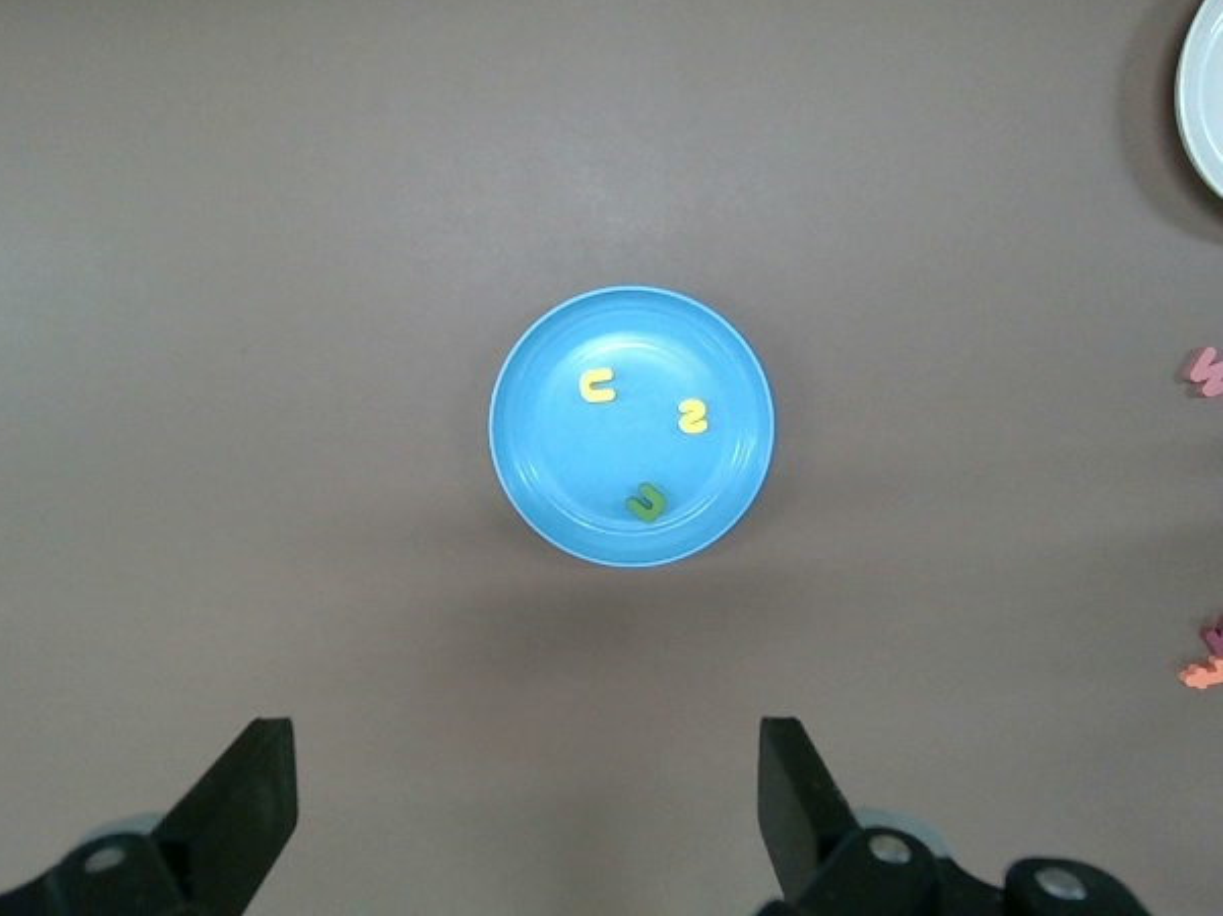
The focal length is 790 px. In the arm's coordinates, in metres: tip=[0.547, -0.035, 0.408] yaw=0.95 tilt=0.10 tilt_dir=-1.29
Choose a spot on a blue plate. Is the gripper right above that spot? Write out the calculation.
Blue plate: at (634, 427)
Going straight down, the gripper lands at: (600, 429)
Gap right in the picture ≈ 0.025 m
Gap up in the picture ≈ 0.002 m
Picture right, in the arm's axes = (cos(yaw), sin(yaw)) = (cos(0.95), sin(0.95)) = (0.582, 0.813)
Picture up, in the arm's axes = (-sin(yaw), cos(yaw)) = (-0.813, 0.582)
Move = gap right * picture right + gap up * picture up = 0.025 * (0.582, 0.813) + 0.002 * (-0.813, 0.582) = (0.013, 0.021) m
New position = tip + move = (0.547, -0.035) + (0.013, 0.021) = (0.560, -0.014) m
Length of the move = sqrt(0.013^2 + 0.021^2) = 0.025 m
Lined up (within 0.02 m)? 0.025 >= 0.02, so no
